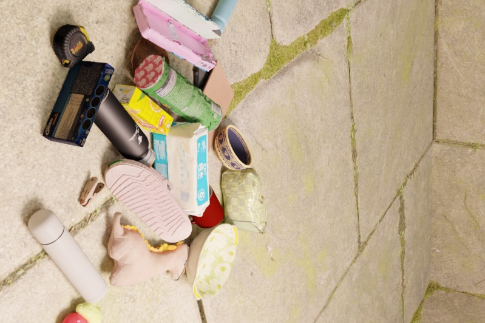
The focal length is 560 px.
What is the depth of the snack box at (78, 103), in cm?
95.2
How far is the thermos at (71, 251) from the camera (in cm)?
100.9
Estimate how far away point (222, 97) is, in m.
1.292
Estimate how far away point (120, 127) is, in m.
1.030
